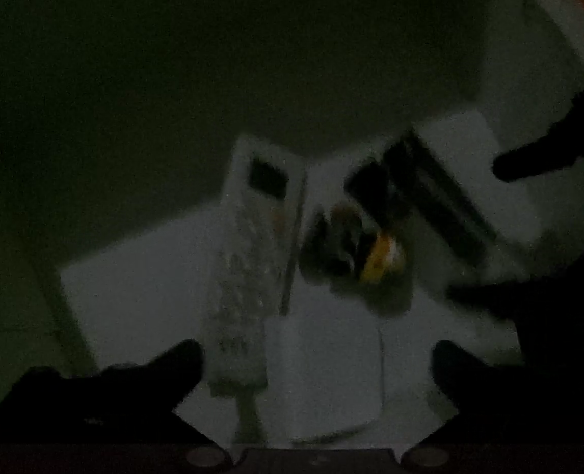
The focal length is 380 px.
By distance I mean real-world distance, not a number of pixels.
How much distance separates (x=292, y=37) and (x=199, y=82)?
3.11 inches

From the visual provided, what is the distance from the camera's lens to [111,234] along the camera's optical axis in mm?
235

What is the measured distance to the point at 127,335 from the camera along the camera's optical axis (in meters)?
0.226

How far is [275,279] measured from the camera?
0.230 m

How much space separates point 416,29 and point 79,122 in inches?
11.00

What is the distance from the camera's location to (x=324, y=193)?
25.5 centimetres

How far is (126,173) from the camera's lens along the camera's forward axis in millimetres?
242

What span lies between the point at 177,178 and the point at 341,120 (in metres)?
0.122

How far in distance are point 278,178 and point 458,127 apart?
0.506ft

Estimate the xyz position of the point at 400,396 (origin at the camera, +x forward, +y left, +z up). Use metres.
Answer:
(0.233, -0.072, -0.106)

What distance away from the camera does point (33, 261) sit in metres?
0.224

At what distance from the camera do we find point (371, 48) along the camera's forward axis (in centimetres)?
27.9

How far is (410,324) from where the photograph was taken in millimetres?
242

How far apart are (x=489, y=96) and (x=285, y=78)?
0.160m

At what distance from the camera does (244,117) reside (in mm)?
257

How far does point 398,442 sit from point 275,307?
125mm

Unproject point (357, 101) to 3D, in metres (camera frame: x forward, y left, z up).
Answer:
(0.271, -0.047, 0.102)

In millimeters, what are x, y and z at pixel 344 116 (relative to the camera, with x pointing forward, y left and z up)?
(267, -37, 88)
